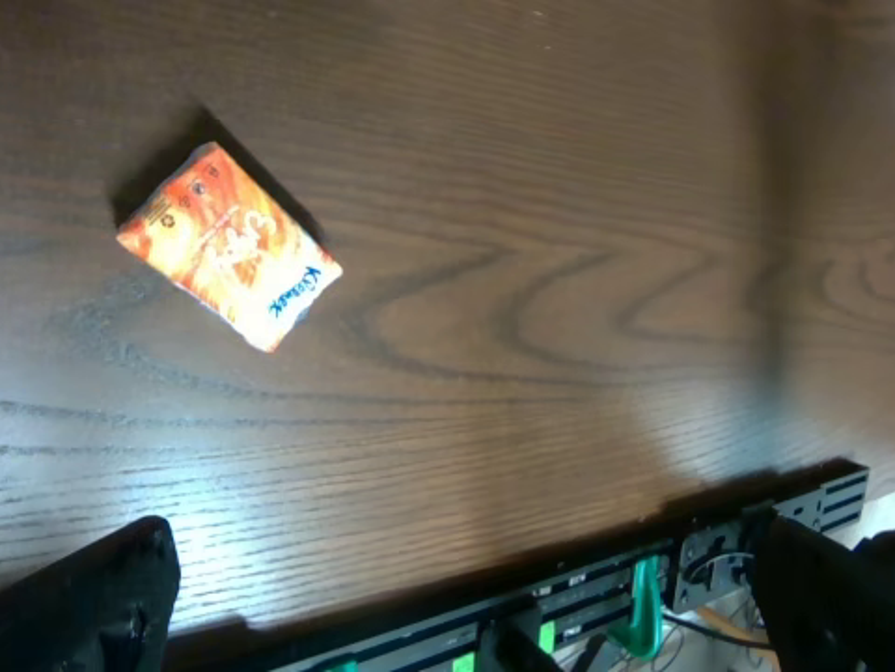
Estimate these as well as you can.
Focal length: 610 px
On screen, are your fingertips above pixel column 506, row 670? Yes.
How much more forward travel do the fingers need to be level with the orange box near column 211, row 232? Approx. 6.1 in.
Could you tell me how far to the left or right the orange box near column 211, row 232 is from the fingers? 3.8 in to the left.
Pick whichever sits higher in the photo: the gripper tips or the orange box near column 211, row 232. The orange box near column 211, row 232.
